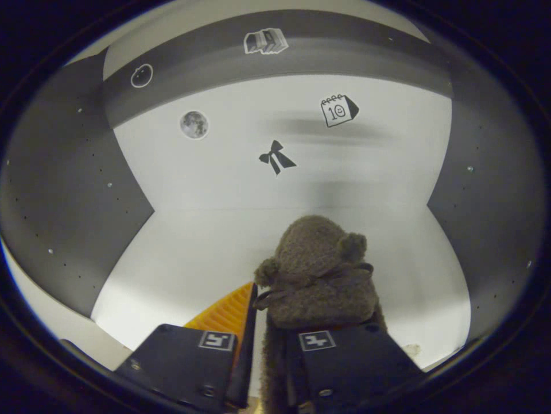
In this picture, how far from the camera is the fuzzy brown shoe located at column 318, row 282?
1) 2 centimetres
2) 4 centimetres
3) 1 centimetre
4) 9 centimetres
4) 9 centimetres
Find the distance between point column 387, row 210 and the camera.
1) 12 centimetres
2) 49 centimetres
3) 25 centimetres
3) 25 centimetres
10 centimetres: is point column 367, row 164 farther than that from the camera?
1) Yes
2) No
1) Yes
Say the depth of point column 397, row 115.
1) 16 centimetres
2) 8 centimetres
1) 16 centimetres
depth of point column 338, row 290
1) 8 centimetres
2) 14 centimetres
1) 8 centimetres
Between point column 196, row 328 and point column 423, row 197, which is further from where the shot was taken?
1) point column 196, row 328
2) point column 423, row 197
2) point column 423, row 197
